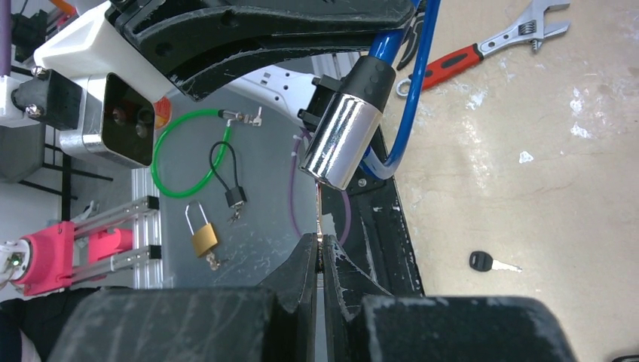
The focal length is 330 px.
The image puts point [548, 190] at a depth of 16.7 inches.
Of point [554, 258] and point [396, 104], the one in front from the camera's view is point [554, 258].
Point [564, 299] lies at roughly 15.6 inches from the camera.
